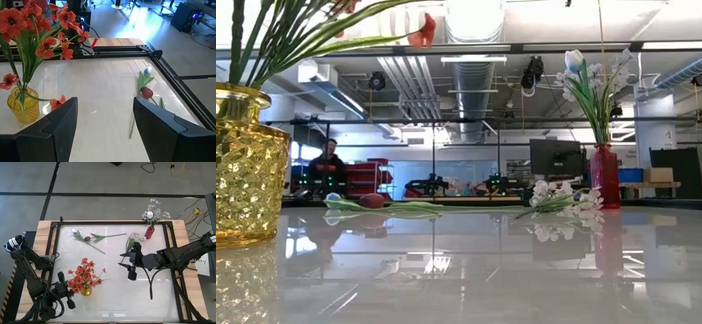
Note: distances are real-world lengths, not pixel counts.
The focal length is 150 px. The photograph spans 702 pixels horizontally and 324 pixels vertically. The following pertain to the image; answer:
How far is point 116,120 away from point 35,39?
323mm

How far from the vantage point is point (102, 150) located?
37.6 centimetres

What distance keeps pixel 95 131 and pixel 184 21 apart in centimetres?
364.6

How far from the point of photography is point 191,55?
270.1cm

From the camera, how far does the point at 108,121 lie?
0.440m

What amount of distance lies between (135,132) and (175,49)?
269.9cm

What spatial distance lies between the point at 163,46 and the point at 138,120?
289.5 centimetres

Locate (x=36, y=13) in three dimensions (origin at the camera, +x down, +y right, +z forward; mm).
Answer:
(-94, -100, 196)

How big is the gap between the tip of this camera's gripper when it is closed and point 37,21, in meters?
0.178

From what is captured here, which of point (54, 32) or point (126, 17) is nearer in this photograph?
point (54, 32)

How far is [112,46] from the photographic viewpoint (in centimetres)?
73.5

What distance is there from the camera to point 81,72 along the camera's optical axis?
0.577 meters

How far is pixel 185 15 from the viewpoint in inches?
129.33

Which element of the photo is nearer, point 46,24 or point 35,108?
point 46,24

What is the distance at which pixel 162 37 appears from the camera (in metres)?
3.074

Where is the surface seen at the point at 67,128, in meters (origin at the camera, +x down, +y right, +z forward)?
(0.024, -0.021, 0.073)

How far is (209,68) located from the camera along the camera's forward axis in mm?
2472

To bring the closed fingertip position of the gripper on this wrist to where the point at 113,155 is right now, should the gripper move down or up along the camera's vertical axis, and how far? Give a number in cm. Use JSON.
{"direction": "down", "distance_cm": 17.0}

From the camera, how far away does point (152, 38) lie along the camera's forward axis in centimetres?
296.3

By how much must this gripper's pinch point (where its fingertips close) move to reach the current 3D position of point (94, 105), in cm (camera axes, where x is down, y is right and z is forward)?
(6.1, -4.6, 36.4)

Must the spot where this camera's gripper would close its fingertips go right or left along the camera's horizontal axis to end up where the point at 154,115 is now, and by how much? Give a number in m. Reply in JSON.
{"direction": "right", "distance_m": 0.024}

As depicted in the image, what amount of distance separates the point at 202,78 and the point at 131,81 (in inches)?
81.40

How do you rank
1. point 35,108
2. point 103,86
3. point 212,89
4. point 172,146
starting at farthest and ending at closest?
1. point 212,89
2. point 103,86
3. point 35,108
4. point 172,146

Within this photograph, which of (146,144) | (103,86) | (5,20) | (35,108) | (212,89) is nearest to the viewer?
(146,144)

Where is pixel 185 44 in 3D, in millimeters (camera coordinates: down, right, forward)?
(-710, 1522, 2990)

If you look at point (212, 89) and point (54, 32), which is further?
point (212, 89)

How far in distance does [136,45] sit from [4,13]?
0.667m
